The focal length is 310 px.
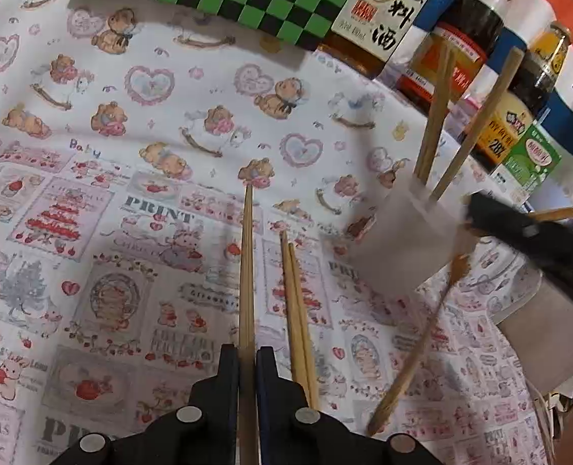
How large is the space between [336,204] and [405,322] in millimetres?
130

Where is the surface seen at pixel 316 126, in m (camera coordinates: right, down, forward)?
(0.026, -0.086, 0.242)

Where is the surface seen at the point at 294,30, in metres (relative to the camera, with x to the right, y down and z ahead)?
(0.010, -0.130, 0.169)

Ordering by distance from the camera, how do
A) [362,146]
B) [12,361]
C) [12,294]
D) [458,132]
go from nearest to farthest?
[12,361] < [12,294] < [362,146] < [458,132]

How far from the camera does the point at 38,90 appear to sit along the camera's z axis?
0.165m

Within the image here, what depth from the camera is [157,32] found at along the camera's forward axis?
0.167 m

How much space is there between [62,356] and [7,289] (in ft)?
0.170

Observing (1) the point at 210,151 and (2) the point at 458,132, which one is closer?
(1) the point at 210,151

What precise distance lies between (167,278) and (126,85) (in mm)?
144

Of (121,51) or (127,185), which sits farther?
(127,185)

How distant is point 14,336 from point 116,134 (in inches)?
6.69

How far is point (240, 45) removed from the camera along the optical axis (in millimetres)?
187

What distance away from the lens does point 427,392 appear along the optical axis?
0.707 feet

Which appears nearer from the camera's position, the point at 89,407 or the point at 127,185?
the point at 89,407

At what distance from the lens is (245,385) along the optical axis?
102mm

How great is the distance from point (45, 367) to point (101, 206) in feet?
0.400

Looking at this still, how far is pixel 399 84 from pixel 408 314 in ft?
0.756

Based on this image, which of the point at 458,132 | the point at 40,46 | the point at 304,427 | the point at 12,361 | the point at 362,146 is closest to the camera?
the point at 304,427

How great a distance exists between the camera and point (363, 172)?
0.280m

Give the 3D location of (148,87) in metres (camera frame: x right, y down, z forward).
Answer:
(-0.095, -0.109, 0.193)

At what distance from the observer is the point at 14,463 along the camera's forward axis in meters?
0.060

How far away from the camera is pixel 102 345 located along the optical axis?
0.409 feet

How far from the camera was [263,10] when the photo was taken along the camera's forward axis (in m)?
0.157
